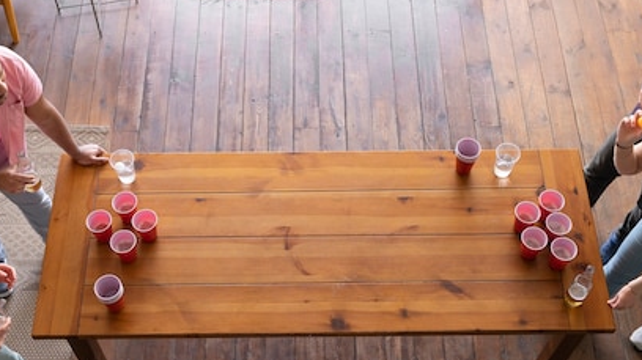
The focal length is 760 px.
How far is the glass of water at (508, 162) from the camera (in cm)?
270.1
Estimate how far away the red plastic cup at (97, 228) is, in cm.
255.5
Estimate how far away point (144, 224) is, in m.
2.56
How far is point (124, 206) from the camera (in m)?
2.59
